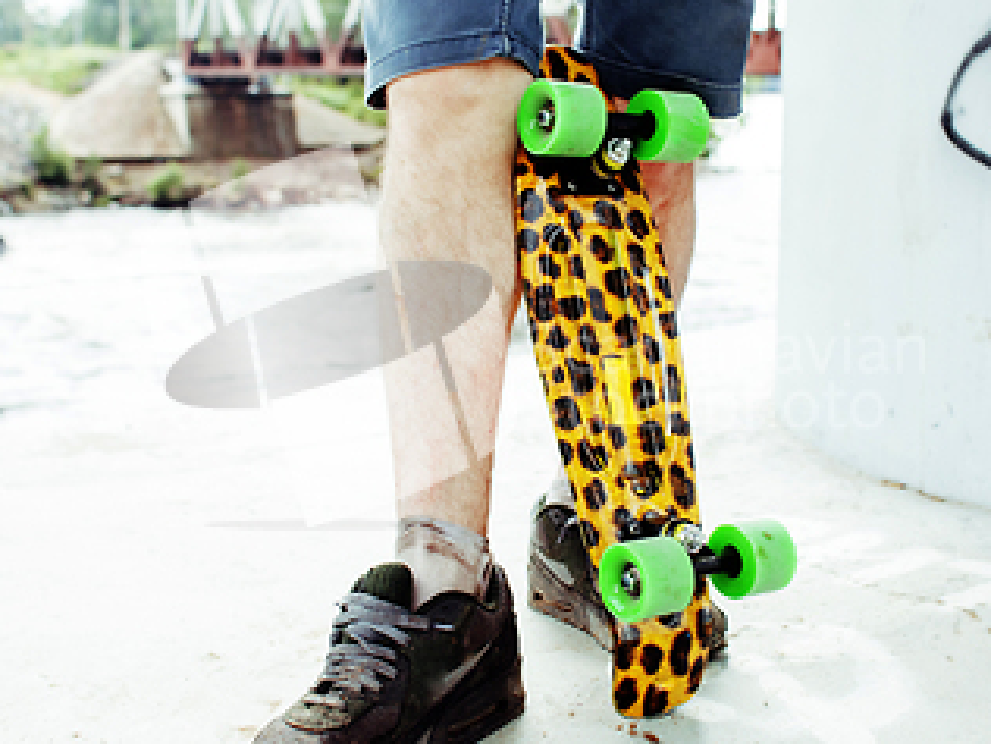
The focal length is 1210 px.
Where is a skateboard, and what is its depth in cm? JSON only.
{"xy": [628, 375], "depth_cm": 99.5}
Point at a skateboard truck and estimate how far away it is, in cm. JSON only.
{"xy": [691, 563], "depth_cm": 93.8}
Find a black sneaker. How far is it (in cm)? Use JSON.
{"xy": [381, 707], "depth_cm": 98.1}
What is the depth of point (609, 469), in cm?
98.5
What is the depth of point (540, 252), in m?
1.006
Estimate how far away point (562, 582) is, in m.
1.297
